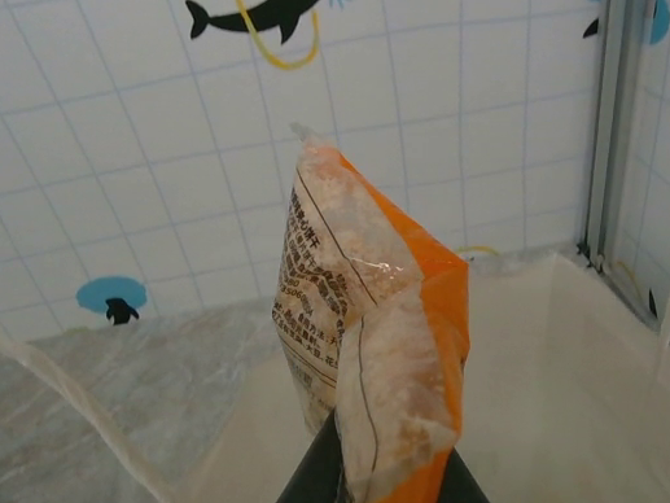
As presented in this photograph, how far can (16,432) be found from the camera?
0.55 meters

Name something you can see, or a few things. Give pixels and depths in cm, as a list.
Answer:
- orange snack packet (372, 363): 7.6 cm

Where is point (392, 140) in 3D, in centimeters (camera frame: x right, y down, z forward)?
(6.6, -12.7, 57.7)

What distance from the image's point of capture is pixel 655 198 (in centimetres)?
51.9

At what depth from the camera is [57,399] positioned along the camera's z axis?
0.58m

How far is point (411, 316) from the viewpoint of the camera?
7.9 centimetres

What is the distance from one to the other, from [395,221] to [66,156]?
577 millimetres

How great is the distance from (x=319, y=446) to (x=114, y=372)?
587mm

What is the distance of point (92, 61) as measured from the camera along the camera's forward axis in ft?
1.71

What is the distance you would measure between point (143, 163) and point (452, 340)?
1.854 ft

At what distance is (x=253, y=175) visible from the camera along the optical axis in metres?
0.59

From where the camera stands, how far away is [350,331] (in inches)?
3.47

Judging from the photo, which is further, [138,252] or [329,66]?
[138,252]

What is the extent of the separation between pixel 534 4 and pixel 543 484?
0.45 m

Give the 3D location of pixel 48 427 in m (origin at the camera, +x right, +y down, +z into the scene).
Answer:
(-0.297, 0.183, 0.546)

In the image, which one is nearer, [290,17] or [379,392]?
[379,392]

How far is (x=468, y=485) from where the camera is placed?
0.06 meters

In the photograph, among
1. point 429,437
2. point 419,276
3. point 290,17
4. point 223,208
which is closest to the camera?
point 429,437
